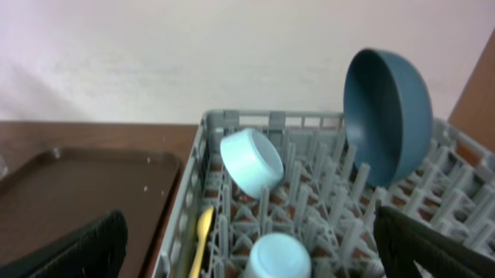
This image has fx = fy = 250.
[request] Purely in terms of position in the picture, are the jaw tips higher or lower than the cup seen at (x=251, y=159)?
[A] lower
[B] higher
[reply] A
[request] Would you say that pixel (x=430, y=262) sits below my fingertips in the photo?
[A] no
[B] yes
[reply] B
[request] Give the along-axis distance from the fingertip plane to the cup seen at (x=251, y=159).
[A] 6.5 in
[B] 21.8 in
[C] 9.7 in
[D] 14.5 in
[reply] C
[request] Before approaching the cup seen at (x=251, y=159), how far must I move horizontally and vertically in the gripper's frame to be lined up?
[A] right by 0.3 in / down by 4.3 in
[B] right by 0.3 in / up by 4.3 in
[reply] A
